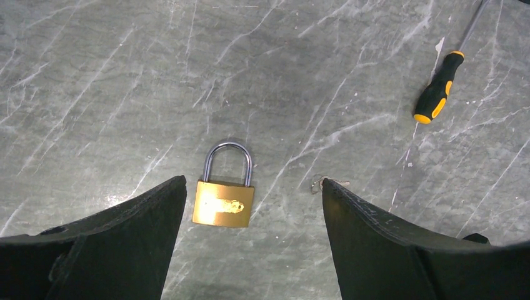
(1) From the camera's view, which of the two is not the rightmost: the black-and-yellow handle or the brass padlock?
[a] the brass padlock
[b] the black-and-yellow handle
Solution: a
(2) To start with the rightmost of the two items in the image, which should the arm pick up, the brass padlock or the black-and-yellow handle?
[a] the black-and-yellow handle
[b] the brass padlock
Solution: a
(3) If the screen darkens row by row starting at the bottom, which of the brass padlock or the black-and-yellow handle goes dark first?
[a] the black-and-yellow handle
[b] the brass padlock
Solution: b
